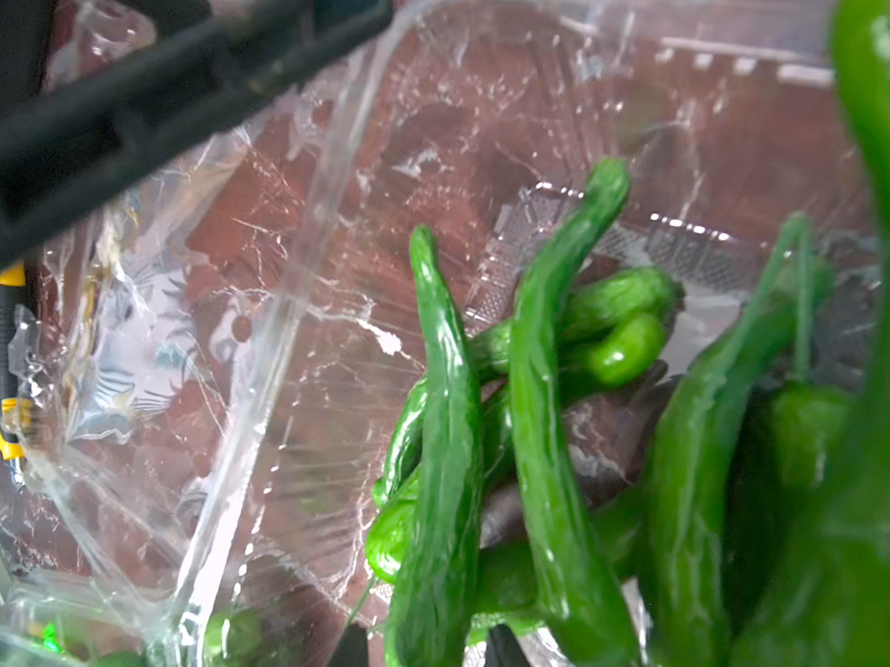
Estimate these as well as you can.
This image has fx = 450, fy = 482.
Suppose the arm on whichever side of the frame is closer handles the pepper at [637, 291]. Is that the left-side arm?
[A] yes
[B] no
[B] no
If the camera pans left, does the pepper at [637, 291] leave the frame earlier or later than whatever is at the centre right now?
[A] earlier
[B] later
[A] earlier
